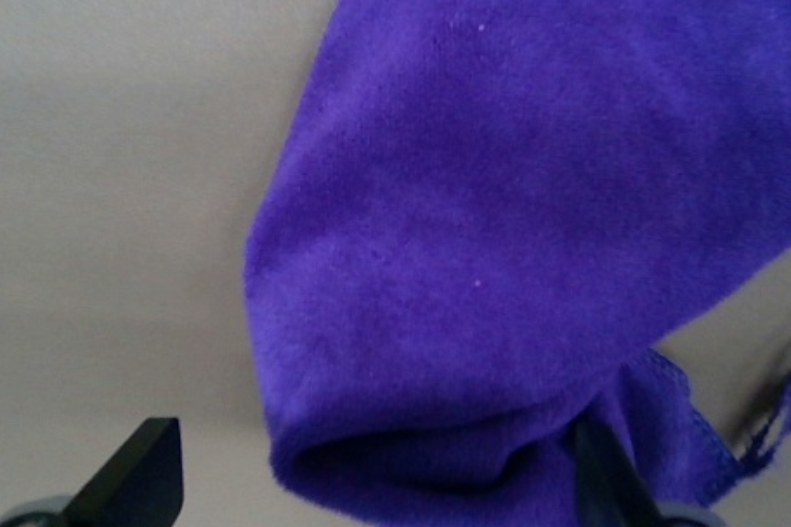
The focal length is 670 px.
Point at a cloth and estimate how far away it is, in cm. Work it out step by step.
Location: (581, 106)
Opposite edges: (289, 136), (764, 265)
Apparent span = sqrt((764 - 289)^2 + (265 - 136)^2) = 492 px
Physical span: about 13.1 cm
Depth = focal length * physical span / apparent span = 670 * 13.1 / 492 = 17.8 cm
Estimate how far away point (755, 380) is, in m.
0.206
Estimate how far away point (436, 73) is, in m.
0.165
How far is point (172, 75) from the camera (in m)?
0.191
